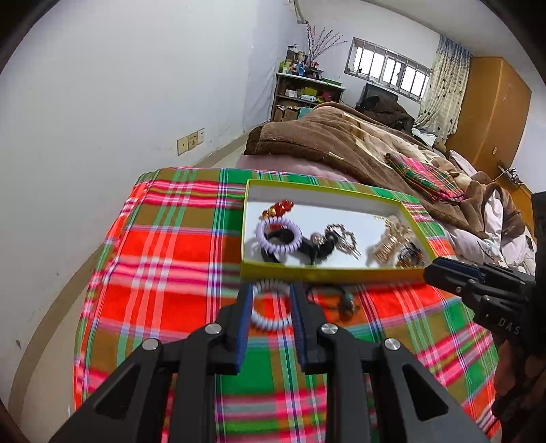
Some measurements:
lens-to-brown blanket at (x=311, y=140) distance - 48.3 centimetres.
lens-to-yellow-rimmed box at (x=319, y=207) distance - 32.4 centimetres.
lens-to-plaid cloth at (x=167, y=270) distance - 20.3 centimetres.
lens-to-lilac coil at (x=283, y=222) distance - 24.5 centimetres.
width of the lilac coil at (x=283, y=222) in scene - 5.1 centimetres.
